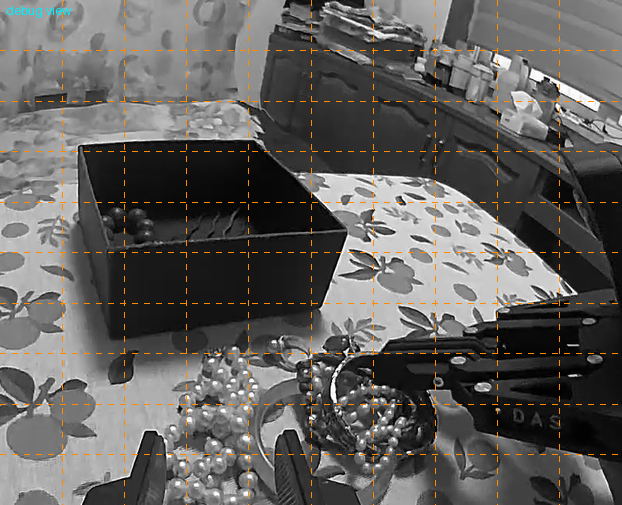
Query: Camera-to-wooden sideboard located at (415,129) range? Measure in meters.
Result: The wooden sideboard located at (415,129) lies at roughly 1.62 meters from the camera.
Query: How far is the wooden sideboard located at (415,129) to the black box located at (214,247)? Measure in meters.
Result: A string stretched from the wooden sideboard located at (415,129) to the black box located at (214,247) would measure 1.53 meters.
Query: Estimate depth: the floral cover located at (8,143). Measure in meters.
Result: From where the picture was taken, the floral cover located at (8,143) is about 1.03 meters away.
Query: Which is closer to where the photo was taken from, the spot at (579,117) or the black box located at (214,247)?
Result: In the comparison between the spot at (579,117) and the black box located at (214,247), the closer to the camera is the black box located at (214,247).
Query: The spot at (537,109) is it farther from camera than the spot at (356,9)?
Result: nope
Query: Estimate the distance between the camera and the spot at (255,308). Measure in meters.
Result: The range from the camera to the spot at (255,308) is 0.26 meters.
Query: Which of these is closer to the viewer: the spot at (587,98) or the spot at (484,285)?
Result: Of the spot at (587,98) and the spot at (484,285), nearest the camera position is the spot at (484,285).
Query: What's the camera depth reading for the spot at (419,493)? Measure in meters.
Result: The spot at (419,493) lies at roughly 0.19 meters from the camera.
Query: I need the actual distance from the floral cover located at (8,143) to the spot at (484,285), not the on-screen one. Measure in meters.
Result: The floral cover located at (8,143) and the spot at (484,285) sit about 1.17 meters from each other.
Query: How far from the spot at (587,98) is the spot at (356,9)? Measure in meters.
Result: The distance of the spot at (356,9) from the spot at (587,98) is about 0.97 meters.
